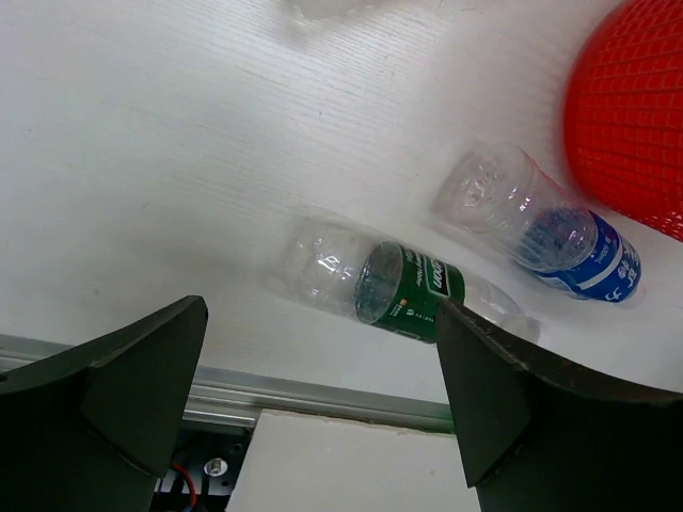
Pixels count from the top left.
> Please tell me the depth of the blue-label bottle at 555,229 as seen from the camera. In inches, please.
12.5 inches.
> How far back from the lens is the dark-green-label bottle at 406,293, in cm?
27.4 centimeters.
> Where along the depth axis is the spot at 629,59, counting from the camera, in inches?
10.8 inches.
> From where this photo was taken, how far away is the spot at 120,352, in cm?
9.3 centimeters.
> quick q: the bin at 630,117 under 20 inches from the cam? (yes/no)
Yes.
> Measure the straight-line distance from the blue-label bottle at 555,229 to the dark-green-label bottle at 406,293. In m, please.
0.136 meters.
